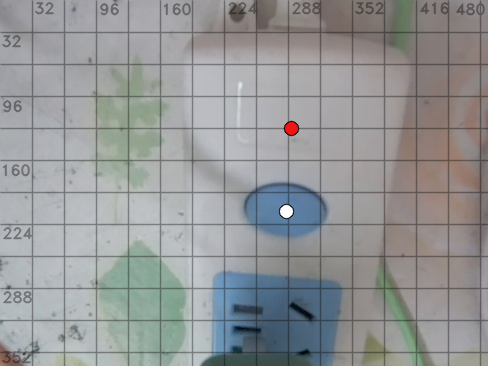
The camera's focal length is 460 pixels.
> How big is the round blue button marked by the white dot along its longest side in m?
~0.02m
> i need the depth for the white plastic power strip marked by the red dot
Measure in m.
~0.11m
